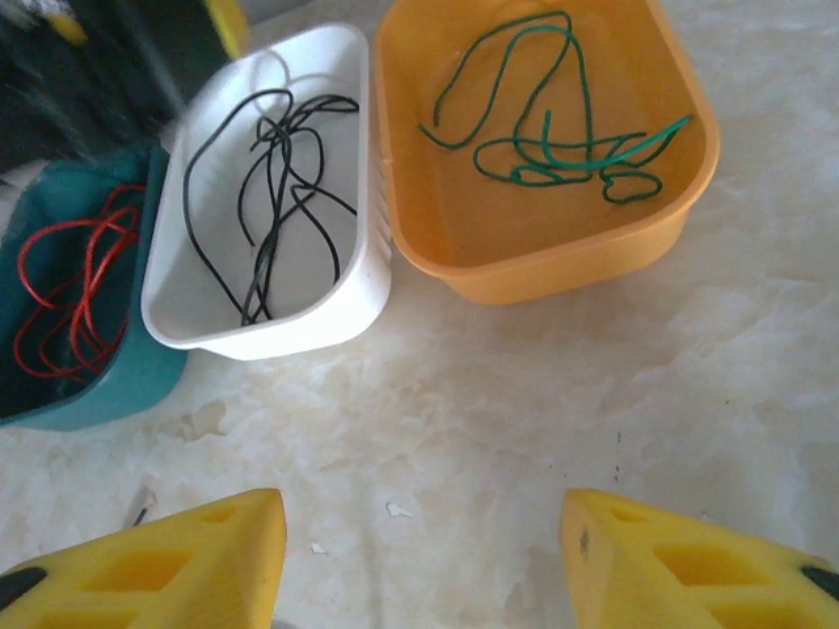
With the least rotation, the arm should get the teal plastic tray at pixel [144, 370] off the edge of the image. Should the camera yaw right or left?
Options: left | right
right
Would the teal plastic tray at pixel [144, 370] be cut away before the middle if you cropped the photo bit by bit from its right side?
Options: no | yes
no
